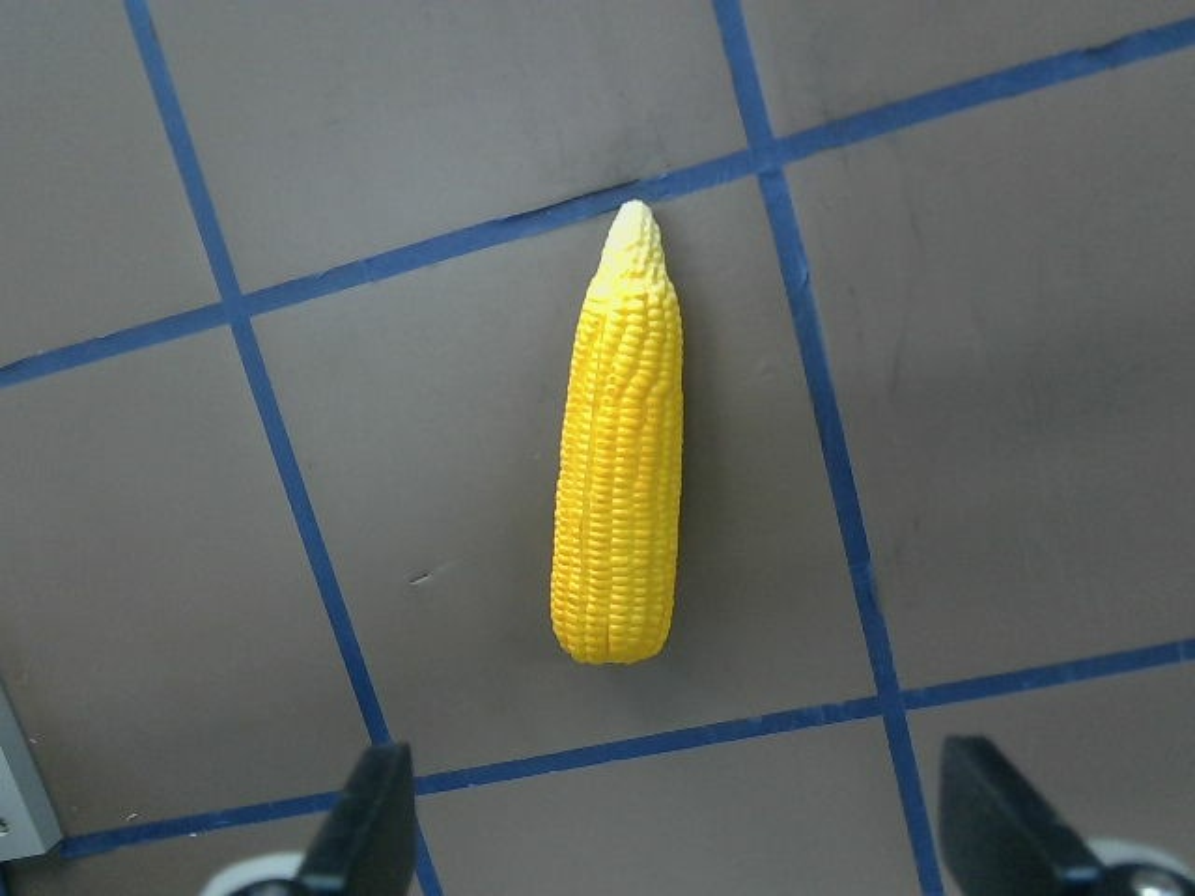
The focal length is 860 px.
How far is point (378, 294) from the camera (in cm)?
37.4
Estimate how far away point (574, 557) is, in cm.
34.4
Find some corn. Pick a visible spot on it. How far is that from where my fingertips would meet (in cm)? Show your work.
Where the fingertips would meet: at (669, 761), depth ≈ 16.0 cm
Corn: at (620, 439), depth ≈ 32.9 cm
Ahead = object depth - fingertip depth = 32.9 - 16.0 = 16.9 cm
Right of the fingertips ≈ -0.6 cm
Down from the fingertips ≈ -6.1 cm
Distance = √(ahead² + right² + down²) = √(16.9² + (-0.6)² + (-6.1)²) = 18.0 cm
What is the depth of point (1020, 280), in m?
0.34
